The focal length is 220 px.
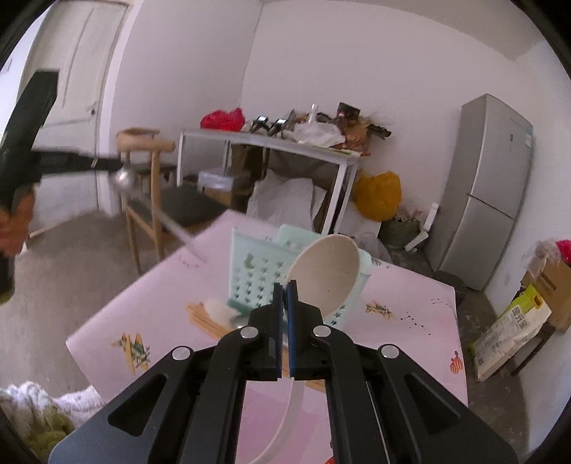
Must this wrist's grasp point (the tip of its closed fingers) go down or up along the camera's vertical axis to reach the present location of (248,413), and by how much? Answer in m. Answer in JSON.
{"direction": "down", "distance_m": 0.169}

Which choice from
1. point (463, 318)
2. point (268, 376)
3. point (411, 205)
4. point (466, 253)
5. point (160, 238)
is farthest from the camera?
point (411, 205)

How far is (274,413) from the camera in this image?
19.7 cm

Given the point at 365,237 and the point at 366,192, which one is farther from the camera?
the point at 366,192

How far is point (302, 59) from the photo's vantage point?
1.814m

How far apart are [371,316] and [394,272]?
0.214 metres

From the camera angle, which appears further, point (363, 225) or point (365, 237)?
point (363, 225)

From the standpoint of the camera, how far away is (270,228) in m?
0.651

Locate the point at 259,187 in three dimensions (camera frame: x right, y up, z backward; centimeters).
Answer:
(-16.3, 33.6, -150.2)

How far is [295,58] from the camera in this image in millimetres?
1837

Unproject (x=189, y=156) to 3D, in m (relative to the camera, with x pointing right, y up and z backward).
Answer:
(-0.927, 0.792, -1.947)

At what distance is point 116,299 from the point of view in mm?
286

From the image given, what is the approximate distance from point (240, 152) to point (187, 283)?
5.836 feet

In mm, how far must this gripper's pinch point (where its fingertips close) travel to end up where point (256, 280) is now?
185

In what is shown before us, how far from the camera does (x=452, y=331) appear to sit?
34.4cm

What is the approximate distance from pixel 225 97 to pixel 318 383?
2.613 m

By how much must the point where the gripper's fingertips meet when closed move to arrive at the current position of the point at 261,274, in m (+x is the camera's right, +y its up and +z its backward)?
(-0.030, -0.016, -0.171)

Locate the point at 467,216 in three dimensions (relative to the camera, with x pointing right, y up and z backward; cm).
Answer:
(139.3, 14.5, -122.8)

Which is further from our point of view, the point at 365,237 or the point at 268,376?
the point at 365,237

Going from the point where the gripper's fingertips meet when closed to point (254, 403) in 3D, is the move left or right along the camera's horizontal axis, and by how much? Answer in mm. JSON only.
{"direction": "left", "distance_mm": 35}

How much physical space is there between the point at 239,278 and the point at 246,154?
1.812 m

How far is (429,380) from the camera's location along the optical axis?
0.048 m

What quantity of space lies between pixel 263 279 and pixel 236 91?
2.608 m

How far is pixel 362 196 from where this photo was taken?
5.485ft

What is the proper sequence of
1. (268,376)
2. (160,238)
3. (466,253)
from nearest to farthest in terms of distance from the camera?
(268,376), (160,238), (466,253)

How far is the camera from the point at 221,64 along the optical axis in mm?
1752

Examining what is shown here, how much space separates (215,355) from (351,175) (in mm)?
1511
